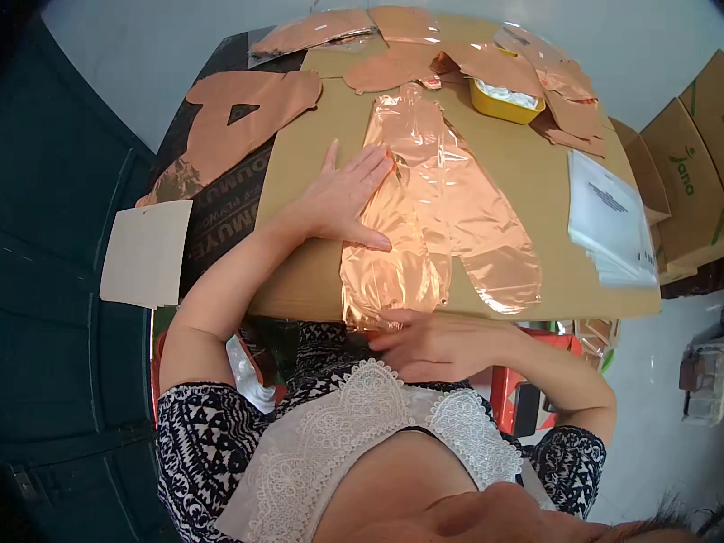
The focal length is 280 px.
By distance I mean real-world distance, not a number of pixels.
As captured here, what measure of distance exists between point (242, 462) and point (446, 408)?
200mm

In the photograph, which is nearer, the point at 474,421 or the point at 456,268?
the point at 474,421

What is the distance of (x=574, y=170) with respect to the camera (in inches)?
14.44

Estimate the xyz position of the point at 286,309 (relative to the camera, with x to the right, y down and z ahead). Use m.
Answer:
(-0.103, 0.051, 0.364)

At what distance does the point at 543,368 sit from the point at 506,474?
0.129m

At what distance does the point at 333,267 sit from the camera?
0.361 meters

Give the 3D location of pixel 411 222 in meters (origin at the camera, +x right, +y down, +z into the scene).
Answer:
(0.067, -0.068, 0.371)

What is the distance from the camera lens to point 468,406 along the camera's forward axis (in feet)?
0.849

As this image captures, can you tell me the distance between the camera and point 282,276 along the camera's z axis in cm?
37.4

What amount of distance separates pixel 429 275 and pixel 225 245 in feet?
1.000

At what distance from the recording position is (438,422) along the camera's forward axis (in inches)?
9.17

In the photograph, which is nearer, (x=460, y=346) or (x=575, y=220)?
(x=460, y=346)

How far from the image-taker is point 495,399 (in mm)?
645

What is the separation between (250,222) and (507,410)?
75.2 cm

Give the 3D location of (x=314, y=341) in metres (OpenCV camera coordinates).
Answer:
(-0.098, 0.144, 0.552)

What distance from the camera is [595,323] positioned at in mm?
856

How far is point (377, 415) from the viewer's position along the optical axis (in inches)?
9.11

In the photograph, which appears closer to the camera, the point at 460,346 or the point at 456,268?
the point at 460,346

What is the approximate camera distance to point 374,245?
0.358m

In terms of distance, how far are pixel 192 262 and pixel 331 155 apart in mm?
279

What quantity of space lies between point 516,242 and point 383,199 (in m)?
0.201
